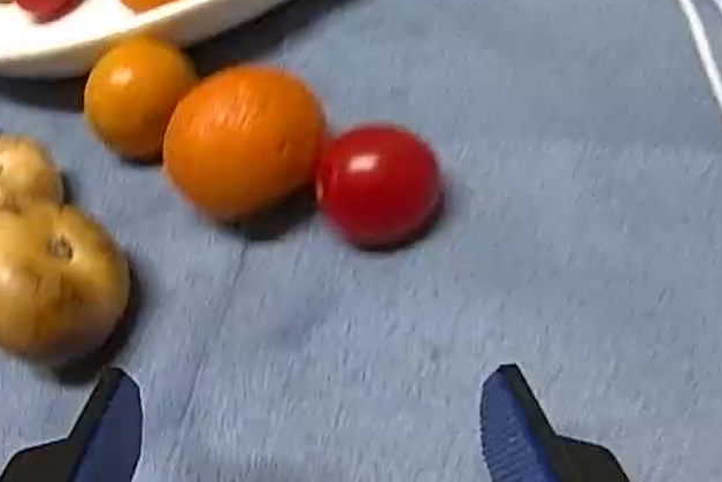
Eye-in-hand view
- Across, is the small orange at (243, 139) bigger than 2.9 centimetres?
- Yes
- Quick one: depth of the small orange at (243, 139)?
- Roughly 17.5 centimetres from the viewpoint.
